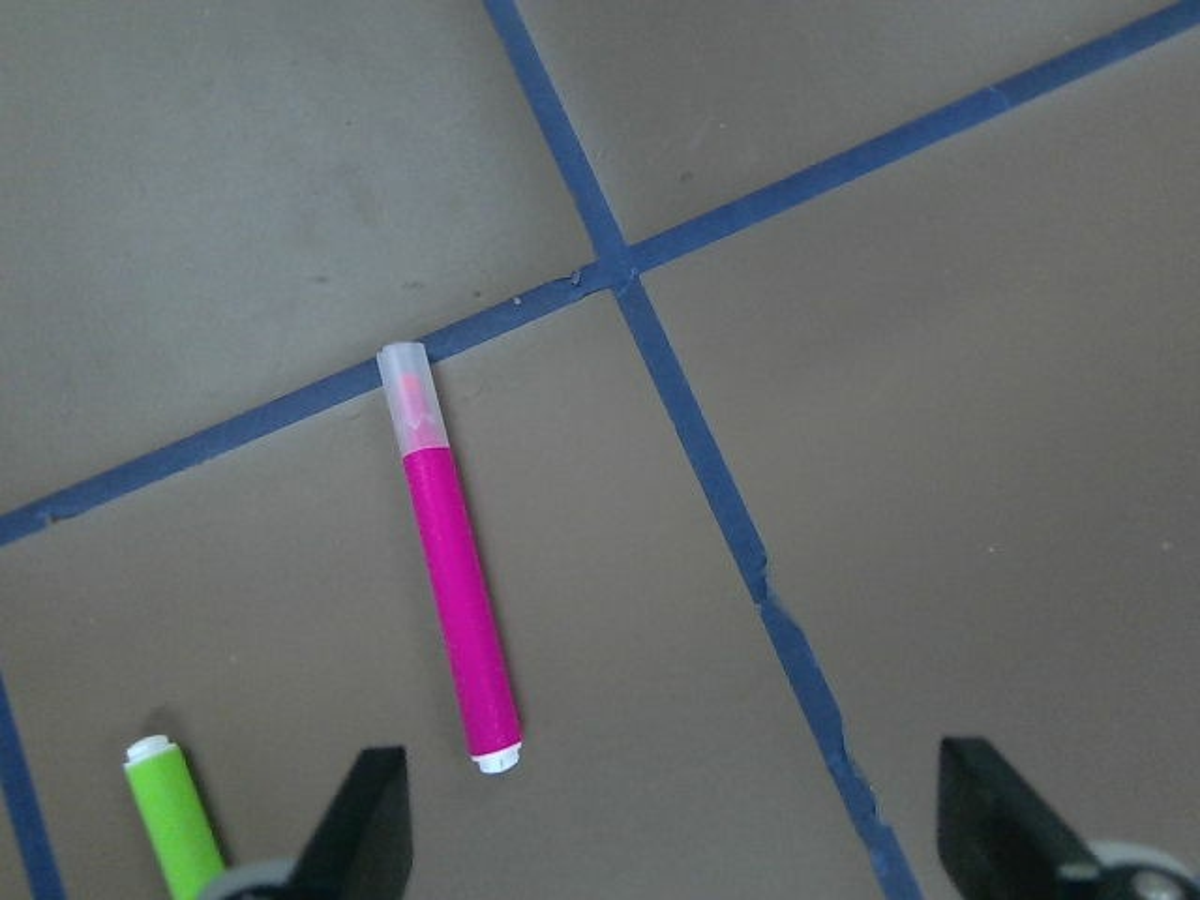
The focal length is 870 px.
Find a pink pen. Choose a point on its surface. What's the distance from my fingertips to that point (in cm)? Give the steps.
Where the fingertips would meet: at (667, 764), depth ≈ 16.0 cm
Pink pen: at (452, 584), depth ≈ 26.4 cm
Ahead = object depth - fingertip depth = 26.4 - 16.0 = 10.4 cm
Right of the fingertips ≈ -5.7 cm
Down from the fingertips ≈ -1.7 cm
Distance = √(ahead² + right² + down²) = √(10.4² + (-5.7)² + (-1.7)²) = 12.0 cm
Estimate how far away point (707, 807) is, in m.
0.259
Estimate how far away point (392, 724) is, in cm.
26.9
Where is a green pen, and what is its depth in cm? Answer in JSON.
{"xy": [173, 818], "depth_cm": 25.9}
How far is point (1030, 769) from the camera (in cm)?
25.4
